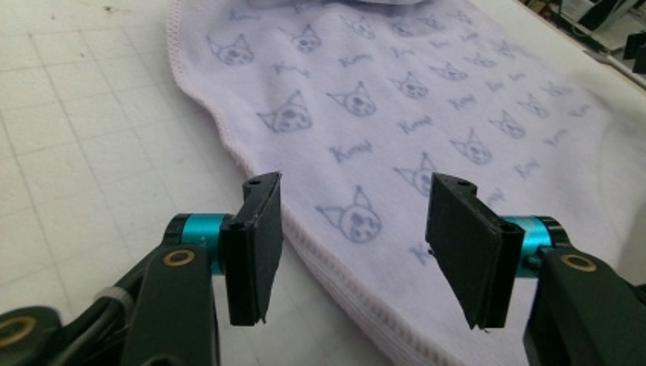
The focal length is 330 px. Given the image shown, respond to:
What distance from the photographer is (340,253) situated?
12.5 cm

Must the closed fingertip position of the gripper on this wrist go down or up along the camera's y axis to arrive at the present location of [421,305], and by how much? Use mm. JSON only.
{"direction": "down", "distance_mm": 38}

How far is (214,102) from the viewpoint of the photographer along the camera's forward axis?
0.520 feet

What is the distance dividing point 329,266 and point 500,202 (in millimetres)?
128

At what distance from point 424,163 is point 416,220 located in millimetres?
41

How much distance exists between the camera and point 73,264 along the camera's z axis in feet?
0.346

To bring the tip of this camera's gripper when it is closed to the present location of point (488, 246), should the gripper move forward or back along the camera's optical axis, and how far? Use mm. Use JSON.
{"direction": "back", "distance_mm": 41}

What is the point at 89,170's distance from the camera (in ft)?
0.411

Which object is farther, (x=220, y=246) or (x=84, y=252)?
(x=84, y=252)

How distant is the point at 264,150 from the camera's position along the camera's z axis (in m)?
0.155

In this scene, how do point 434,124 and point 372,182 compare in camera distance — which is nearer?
point 372,182

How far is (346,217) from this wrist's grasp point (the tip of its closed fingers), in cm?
3.1

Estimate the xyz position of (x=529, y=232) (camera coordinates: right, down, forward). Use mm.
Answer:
(48, 11, 76)

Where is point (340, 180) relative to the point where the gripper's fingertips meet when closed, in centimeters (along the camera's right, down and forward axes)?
(-0.1, -0.9, 4.7)

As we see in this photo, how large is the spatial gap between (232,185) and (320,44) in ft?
0.411

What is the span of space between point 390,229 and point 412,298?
0.034 metres

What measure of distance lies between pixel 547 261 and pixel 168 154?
0.447 ft

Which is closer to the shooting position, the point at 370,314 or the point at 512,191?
the point at 370,314

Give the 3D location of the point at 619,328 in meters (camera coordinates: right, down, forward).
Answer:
(0.046, 0.023, 0.051)

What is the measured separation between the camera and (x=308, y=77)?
195 mm

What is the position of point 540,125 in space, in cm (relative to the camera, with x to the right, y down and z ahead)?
(17.4, -4.6, 26.3)

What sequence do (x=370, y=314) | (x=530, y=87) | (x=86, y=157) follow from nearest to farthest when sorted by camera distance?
(x=370, y=314) < (x=86, y=157) < (x=530, y=87)

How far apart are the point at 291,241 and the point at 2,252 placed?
0.089 m

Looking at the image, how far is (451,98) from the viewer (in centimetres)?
24.0

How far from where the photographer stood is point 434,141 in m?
0.203

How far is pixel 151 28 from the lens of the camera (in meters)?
0.184

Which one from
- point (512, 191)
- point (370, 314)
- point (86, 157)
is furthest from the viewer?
point (512, 191)
